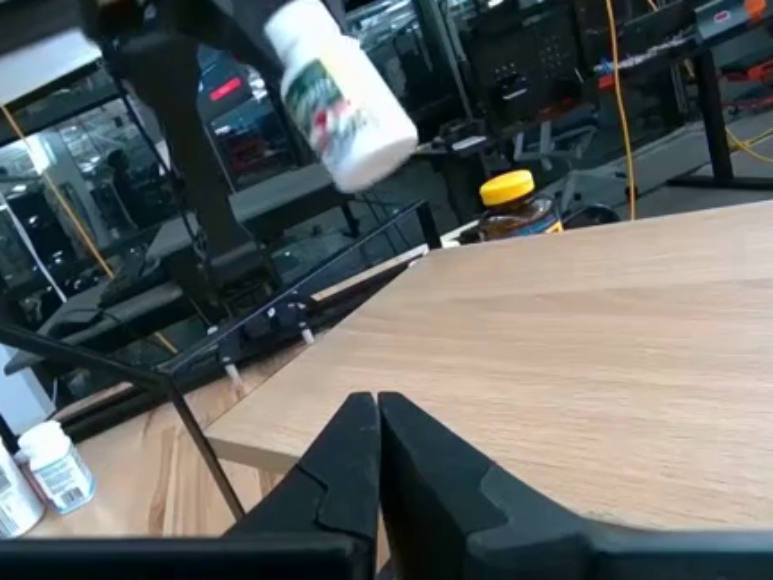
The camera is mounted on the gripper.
### What's the distance to the bottle at (355, 124) from the camera position? Tell me briefly.
Looks like 29.9 cm.

### in gripper frame, up/down to the bottle at (355, 124)? Answer in a sentence.
Move 4.2 cm up.

